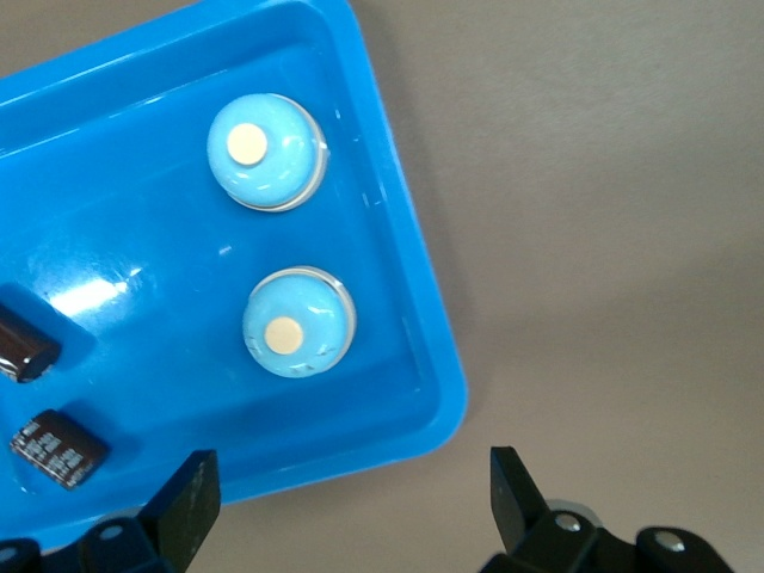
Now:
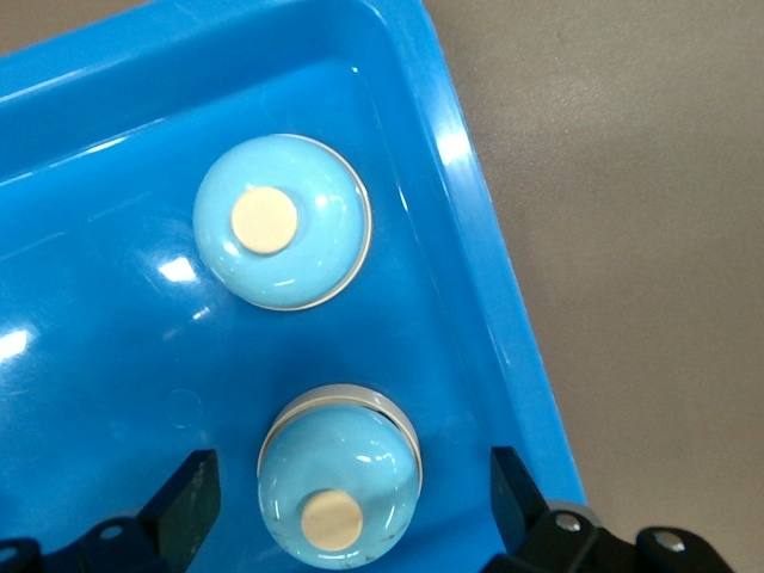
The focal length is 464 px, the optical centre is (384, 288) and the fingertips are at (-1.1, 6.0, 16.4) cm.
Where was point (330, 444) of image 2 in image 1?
[286, 292]
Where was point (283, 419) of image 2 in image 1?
[263, 284]
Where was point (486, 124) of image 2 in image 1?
[406, 89]
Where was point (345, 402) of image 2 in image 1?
[304, 273]
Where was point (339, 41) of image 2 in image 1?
[301, 31]
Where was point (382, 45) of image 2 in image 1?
[325, 35]
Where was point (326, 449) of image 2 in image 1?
[284, 295]
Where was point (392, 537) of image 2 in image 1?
[324, 354]
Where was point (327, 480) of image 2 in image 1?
[283, 312]
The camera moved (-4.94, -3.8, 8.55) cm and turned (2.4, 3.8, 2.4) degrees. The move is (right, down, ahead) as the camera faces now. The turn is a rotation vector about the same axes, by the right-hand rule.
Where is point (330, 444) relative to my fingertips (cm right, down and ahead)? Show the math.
Same point in image 1: (286, 292)
Lens distortion: small
With the camera's turn undone = (286, 292) rotated by (-2.4, -3.8, -2.4) degrees = (254, 317)
Disparity in y = 317 - 444 = -127 px
Pixels from centre = 317 - 288 = 29 px
Depth = (focal length · move down - pixels from centre · move ahead) / disparity = (464 · (-3.8) - 29 · 8.55) / (-127) = (-1763.2 - 247.95) / (-127) = -2011.15 / (-127) = 15.8 cm
Right of the camera = (x - centre x) · depth / focal length = (330 - 384) · 15.8 / 464 = -1.8 cm
Down from the camera = (y - centre y) · depth / focal length = (444 - 288) · 15.8 / 464 = 5.3 cm
From the fingertips = (right, down, depth) - fingertips = (-1.8, 5.3, 15.8) - (-1.1, 6.0, 16.4) = (-0.7, -0.7, -0.6) cm
If I closed now, would that point be between the fingertips? yes
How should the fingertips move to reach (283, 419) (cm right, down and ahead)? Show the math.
Same point in image 1: (263, 284)
Lens distortion: small
With the camera's turn undone = (263, 284) rotated by (-2.4, -3.8, -2.4) degrees = (230, 309)
Disparity in y = 309 - 419 = -110 px
Pixels from centre = 309 - 288 = 21 px
Depth = (focal length · move down - pixels from centre · move ahead) / disparity = (464 · (-3.8) - 21 · 8.55) / (-110) = (-1763.2 - 179.55) / (-110) = -1942.75 / (-110) = 17.7 cm
Right of the camera = (x - centre x) · depth / focal length = (283 - 384) · 17.7 / 464 = -3.9 cm
Down from the camera = (y - centre y) · depth / focal length = (419 - 288) · 17.7 / 464 = 5.0 cm
From the fingertips = (right, down, depth) - fingertips = (-3.9, 5.0, 17.7) - (-1.1, 6.0, 16.4) = (-2.8, -1.0, 1.3) cm
If I closed now, would that point be between the fingertips? maybe
